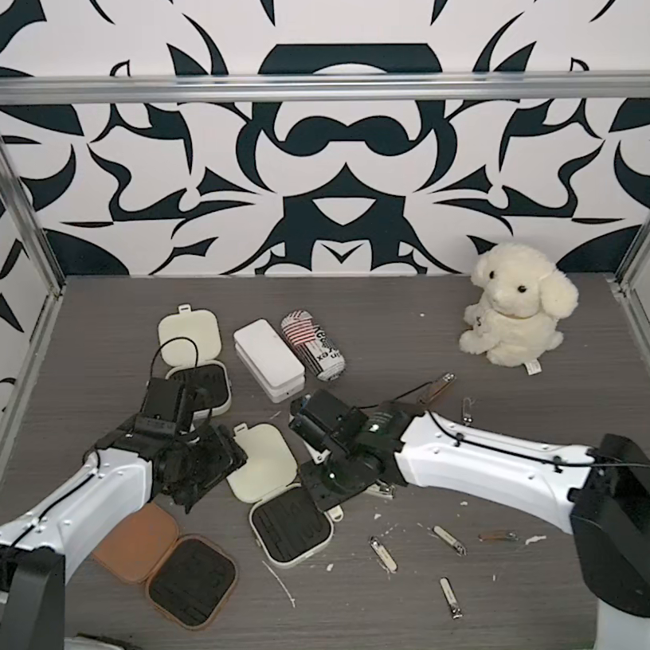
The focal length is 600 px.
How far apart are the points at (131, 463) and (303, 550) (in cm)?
35.5
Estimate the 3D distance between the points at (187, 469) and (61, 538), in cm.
27.6
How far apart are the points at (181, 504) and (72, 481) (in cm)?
26.6
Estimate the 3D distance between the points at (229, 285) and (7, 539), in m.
0.83
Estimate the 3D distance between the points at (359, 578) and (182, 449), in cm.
32.6
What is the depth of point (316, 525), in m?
0.90
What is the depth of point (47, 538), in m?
0.48
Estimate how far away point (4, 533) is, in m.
0.47
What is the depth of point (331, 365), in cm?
105.6
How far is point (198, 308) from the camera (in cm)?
112.7
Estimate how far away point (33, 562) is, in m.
0.45
